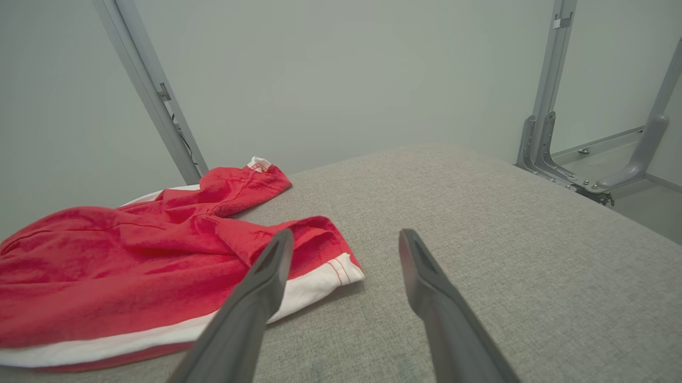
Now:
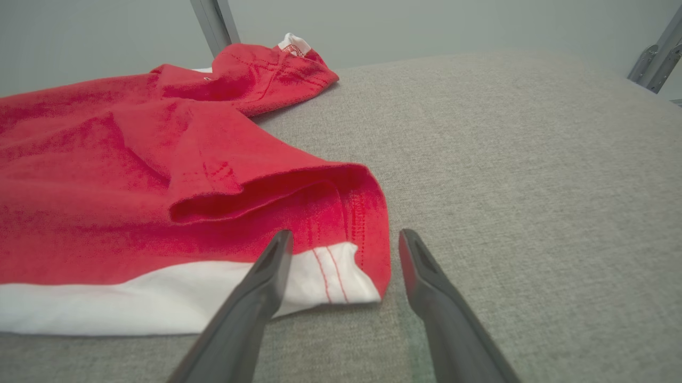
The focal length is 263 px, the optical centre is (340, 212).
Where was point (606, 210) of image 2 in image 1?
[438, 257]
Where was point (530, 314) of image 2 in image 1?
[380, 333]
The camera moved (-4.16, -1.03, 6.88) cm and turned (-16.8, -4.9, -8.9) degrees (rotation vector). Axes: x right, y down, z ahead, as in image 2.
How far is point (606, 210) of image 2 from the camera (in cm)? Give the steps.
Match in image 1: (438, 257)
Lens distortion: too large to triangulate
Depth by eye ≈ 12.3 cm
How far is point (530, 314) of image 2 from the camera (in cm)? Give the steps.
Match in image 1: (380, 333)
Lens distortion: small
Corrected for the turn = (380, 333) rotated by (16.8, 4.9, 8.9) degrees = (387, 256)
Shift in x = 387 - 530 = -143 px
Pixels from centre = 387 - 340 = 47 px
Depth = (focal length · move right - pixels from centre · move ahead) / shift = (263 · (-4.16) - 47 · 6.88) / (-143) = (-1094.08 - 323.36) / (-143) = -1417.44 / (-143) = 9.9 cm
